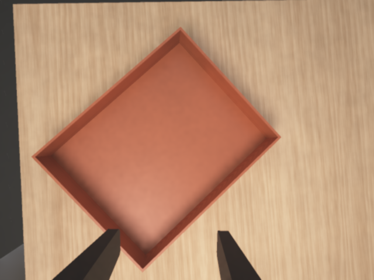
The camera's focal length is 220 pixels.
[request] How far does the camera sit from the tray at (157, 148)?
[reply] around 35.4 cm
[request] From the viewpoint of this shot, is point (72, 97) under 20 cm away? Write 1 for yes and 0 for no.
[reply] 0
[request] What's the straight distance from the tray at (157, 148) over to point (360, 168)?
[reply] around 36.0 cm
